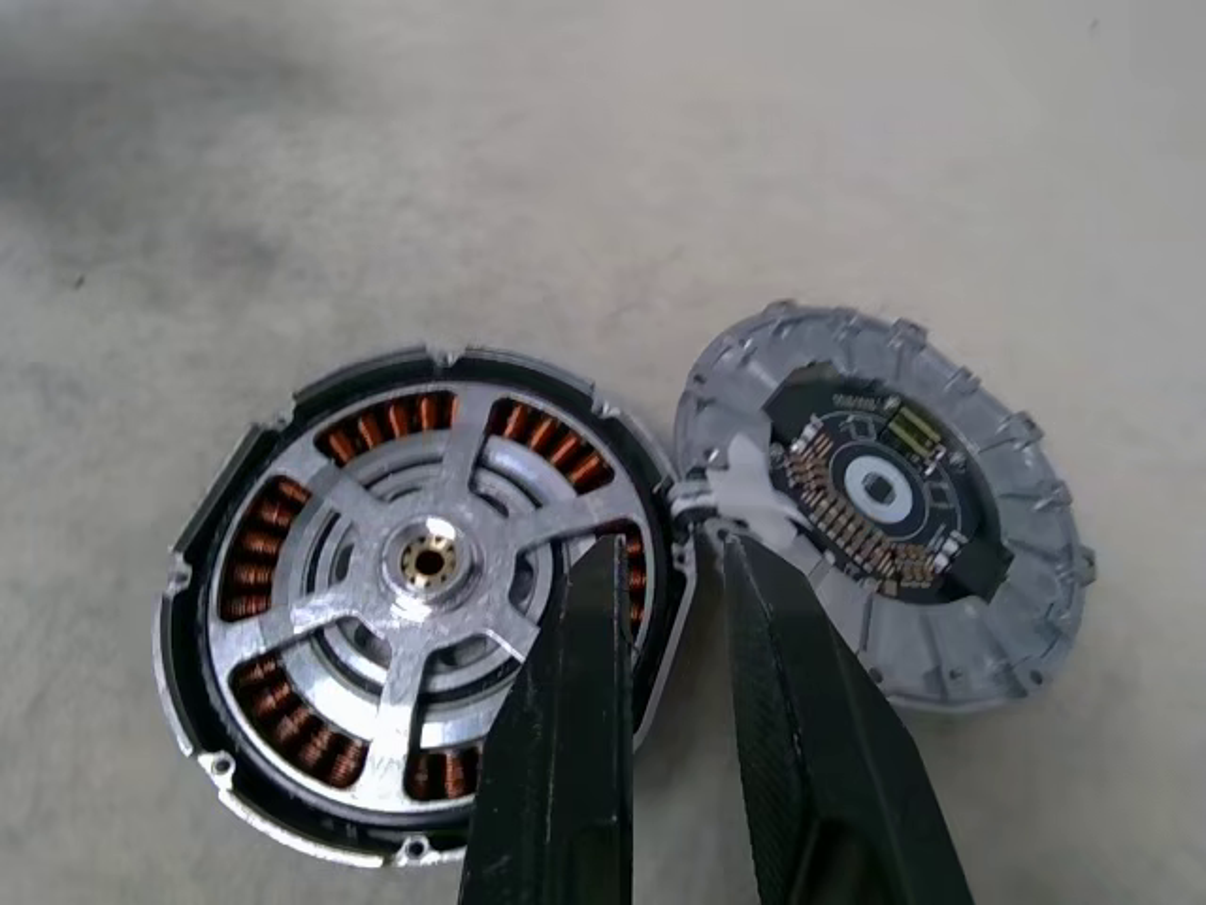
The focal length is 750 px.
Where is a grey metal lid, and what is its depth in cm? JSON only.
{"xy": [914, 498], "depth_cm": 14.0}
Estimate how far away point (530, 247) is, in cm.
19.4
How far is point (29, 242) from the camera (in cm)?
19.0
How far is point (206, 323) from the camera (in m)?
0.18
